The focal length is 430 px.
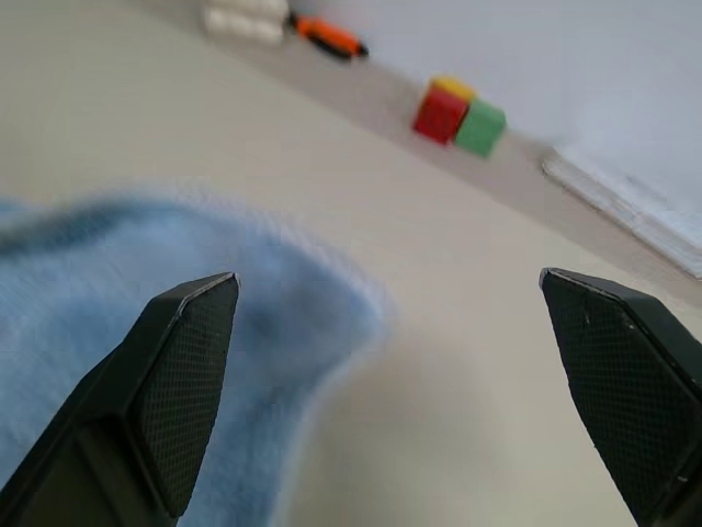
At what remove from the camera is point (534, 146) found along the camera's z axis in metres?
0.512

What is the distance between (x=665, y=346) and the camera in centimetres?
6.4

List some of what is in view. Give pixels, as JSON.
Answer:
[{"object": "blue cloth", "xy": [133, 286]}]

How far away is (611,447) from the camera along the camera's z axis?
74 mm

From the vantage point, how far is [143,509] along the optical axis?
63 mm

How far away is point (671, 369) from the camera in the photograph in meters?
0.062

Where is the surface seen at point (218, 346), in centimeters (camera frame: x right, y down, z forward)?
(-2.6, 1.7, 8.9)

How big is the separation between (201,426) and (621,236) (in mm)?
447

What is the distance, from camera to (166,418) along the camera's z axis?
0.212ft

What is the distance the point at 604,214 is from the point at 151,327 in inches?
18.31

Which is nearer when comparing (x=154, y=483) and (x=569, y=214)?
(x=154, y=483)

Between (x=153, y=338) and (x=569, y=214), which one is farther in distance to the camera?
(x=569, y=214)

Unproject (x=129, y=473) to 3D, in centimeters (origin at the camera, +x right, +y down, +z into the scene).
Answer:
(-3.0, 2.9, 6.0)

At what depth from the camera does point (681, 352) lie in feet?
0.208

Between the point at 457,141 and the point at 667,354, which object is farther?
the point at 457,141

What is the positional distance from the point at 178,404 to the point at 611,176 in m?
0.506

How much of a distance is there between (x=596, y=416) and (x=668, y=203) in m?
0.471

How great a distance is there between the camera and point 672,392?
2.39 inches
